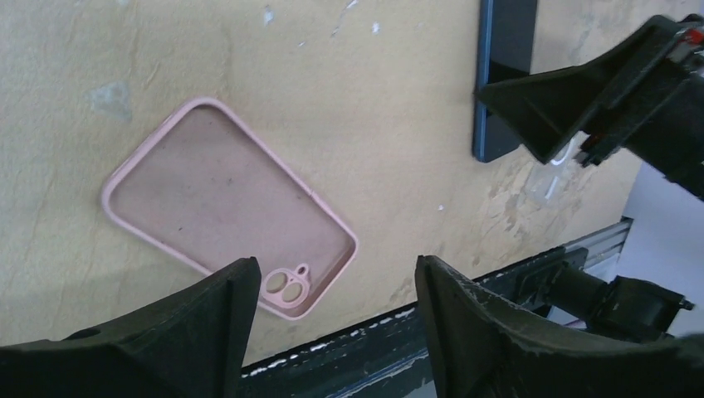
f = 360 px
What's the range from the camera to the surface at (193, 115)?
approximately 177 millimetres
Pick the farther one: the surface at (30, 225) or the surface at (303, 186).
the surface at (303, 186)
Estimate how far from the lens the surface at (89, 46) is.
approximately 145 millimetres
Tell me the distance between the camera and the surface at (300, 94).
approximately 207 millimetres
How far into the scene is the surface at (163, 36), counting from the camera?
approximately 159 millimetres
